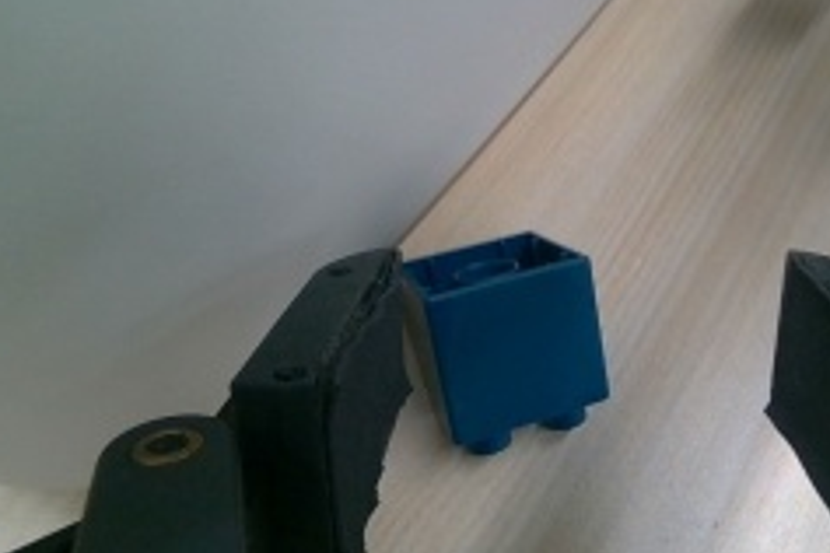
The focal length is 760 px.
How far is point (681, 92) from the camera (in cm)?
20.6
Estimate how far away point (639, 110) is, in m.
0.20
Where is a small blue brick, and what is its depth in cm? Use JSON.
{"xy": [509, 341], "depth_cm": 13.6}
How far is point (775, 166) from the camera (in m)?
0.20
